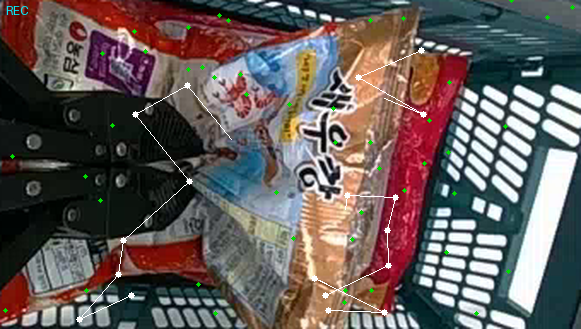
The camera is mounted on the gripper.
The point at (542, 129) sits 21.2 centimeters from the camera.
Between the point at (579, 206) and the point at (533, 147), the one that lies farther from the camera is the point at (533, 147).
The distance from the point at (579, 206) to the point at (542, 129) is 5.3 centimeters.
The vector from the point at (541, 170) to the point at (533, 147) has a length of 1.5 centimeters.
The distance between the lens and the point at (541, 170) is 21.1 centimeters.
